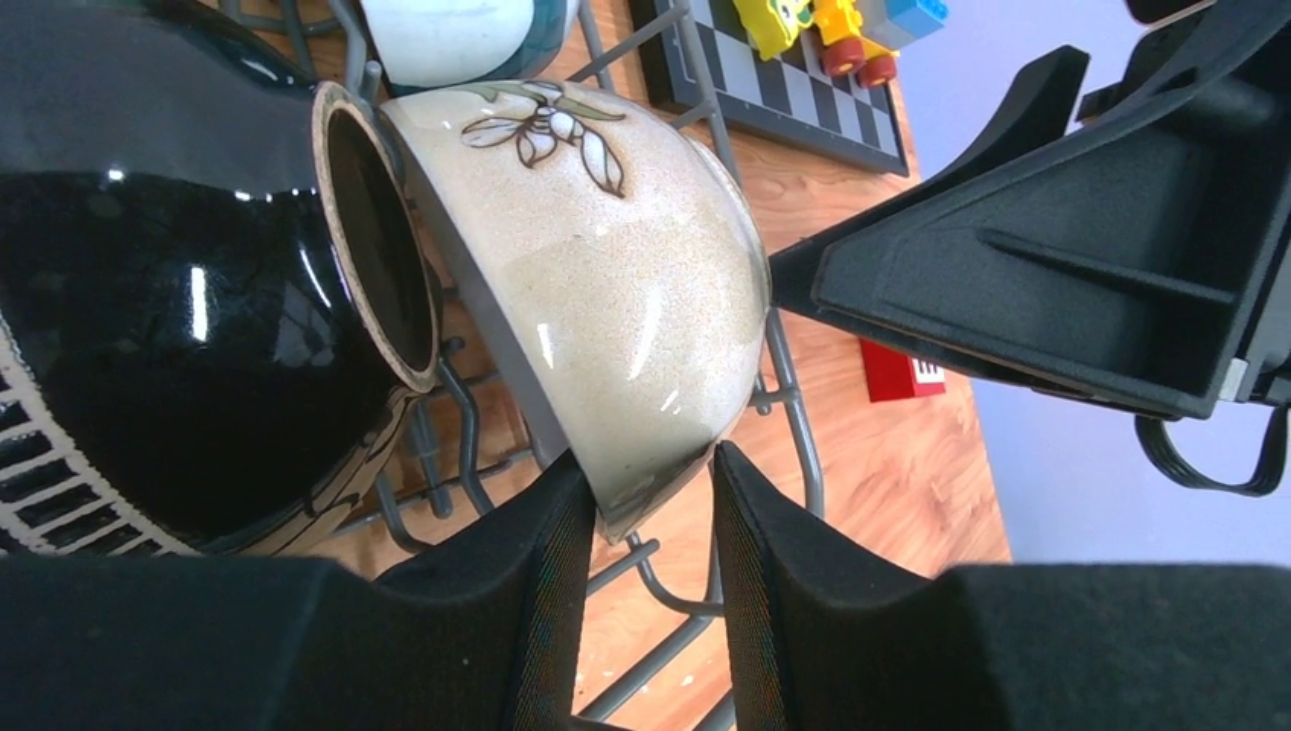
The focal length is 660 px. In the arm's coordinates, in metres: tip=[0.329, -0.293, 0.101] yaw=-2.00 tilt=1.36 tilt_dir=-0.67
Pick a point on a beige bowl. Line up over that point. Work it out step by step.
Beige bowl: at (589, 221)
Spot straight below the gripper: (449, 496)
Gap right in the picture ≈ -0.041 m, ignoring height (the point only appears right of the landing spot because of the viewpoint)
Gap up in the picture ≈ 0.032 m
Picture right, in the arm's axes = (cos(yaw), sin(yaw)) = (cos(-2.00), sin(-2.00)) = (-0.416, -0.909)
Picture up, in the arm's axes = (-sin(yaw), cos(yaw)) = (0.909, -0.416)
Move = gap right × picture right + gap up × picture up = -0.041 × (-0.416, -0.909) + 0.032 × (0.909, -0.416) = (0.046, 0.024) m
New position = tip + move = (0.329, -0.293) + (0.046, 0.024) = (0.375, -0.269) m
Distance to move = √(0.046² + 0.024²) = 0.052 m
Lined up already (within 0.02 m)? 0.052 ≥ 0.02, so no
